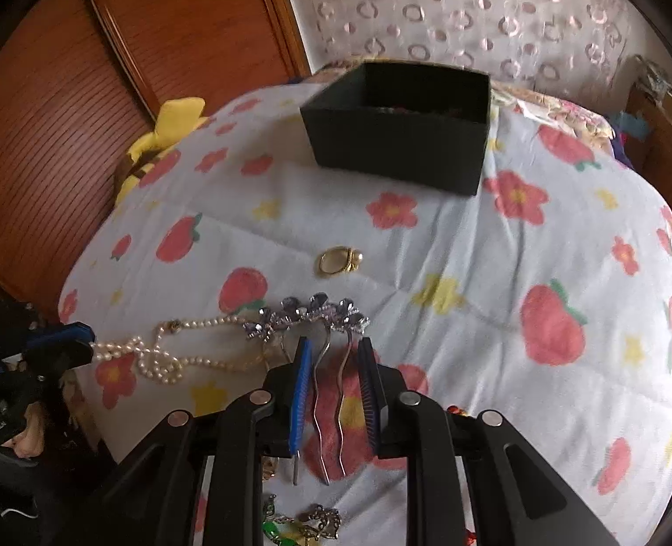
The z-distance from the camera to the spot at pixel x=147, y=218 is 23.9 centimetres.
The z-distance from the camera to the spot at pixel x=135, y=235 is 22.8 centimetres.
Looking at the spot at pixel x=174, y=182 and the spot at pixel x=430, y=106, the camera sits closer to the spot at pixel x=430, y=106.
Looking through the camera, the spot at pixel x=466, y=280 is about 13.6 centimetres away.
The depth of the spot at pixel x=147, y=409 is 12.8 centimetres.
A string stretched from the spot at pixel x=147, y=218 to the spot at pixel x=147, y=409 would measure 20.4 centimetres.
